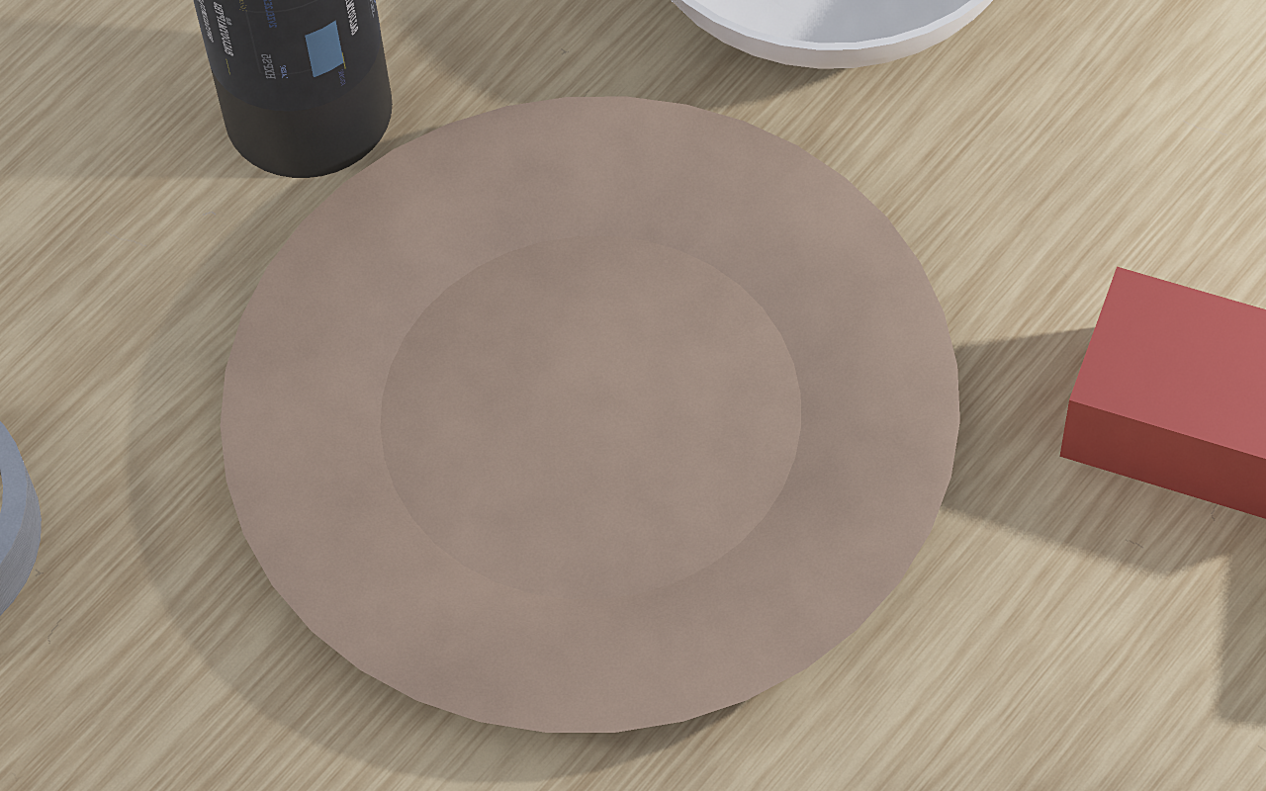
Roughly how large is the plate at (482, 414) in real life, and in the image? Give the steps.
Real size ≈ 24.2 cm
Endpoints: (222, 414), (958, 414)
Apparent size = 958 - 222 = 736 px
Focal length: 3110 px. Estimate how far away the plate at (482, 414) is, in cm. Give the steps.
Depth = focal length × real size / apparent size = 3110 × 24.2 / 736 = 102.3 cm
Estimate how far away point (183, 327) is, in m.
1.059
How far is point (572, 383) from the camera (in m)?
1.038
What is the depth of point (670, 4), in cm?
112.3
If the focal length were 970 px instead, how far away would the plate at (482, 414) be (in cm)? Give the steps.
Depth = focal length × real size / apparent size = 970 × 24.2 / 736 = 31.9 cm
